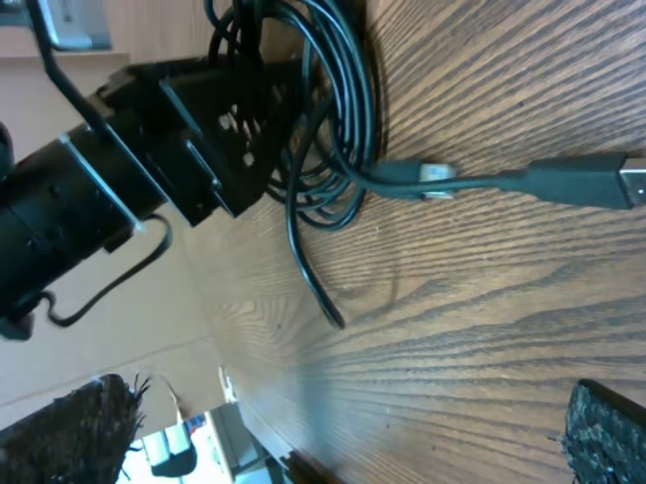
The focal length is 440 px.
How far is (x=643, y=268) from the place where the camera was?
4.36 inches

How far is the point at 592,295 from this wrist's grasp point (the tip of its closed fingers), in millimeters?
84

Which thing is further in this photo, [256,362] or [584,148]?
[256,362]

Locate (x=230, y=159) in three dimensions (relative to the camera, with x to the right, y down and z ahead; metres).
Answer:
(-0.042, -0.038, 0.204)

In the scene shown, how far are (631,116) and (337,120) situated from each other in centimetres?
13.2

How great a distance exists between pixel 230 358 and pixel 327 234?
62.4cm

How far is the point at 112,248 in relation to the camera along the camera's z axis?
24.5cm

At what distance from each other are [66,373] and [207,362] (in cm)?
26.1

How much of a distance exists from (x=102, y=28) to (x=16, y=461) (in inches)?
7.56

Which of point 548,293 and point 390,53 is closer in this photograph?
point 548,293

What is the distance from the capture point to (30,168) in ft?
0.697

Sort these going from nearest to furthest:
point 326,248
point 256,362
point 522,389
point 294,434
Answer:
1. point 522,389
2. point 326,248
3. point 294,434
4. point 256,362

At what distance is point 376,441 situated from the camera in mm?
310

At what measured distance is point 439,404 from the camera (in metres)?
0.222

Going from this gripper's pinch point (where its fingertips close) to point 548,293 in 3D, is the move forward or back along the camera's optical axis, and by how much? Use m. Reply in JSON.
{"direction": "forward", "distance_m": 0.047}

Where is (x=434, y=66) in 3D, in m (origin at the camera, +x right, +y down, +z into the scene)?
(0.042, -0.066, 0.160)

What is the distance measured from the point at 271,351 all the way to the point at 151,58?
0.512 metres

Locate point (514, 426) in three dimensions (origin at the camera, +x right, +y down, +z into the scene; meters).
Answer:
(0.079, 0.077, 0.174)

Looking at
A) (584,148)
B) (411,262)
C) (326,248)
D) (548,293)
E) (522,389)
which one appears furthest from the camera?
(326,248)

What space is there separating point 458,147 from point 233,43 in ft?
0.469

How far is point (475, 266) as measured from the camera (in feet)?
0.556

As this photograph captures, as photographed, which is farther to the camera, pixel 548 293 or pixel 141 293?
pixel 141 293

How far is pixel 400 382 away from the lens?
0.254 meters

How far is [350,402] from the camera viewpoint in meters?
0.336

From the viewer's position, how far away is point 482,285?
16.9cm

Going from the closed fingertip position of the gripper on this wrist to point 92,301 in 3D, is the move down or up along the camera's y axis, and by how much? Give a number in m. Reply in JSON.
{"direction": "down", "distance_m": 0.083}

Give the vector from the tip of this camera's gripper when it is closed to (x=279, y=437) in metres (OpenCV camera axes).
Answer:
(-0.069, 0.246, 0.538)
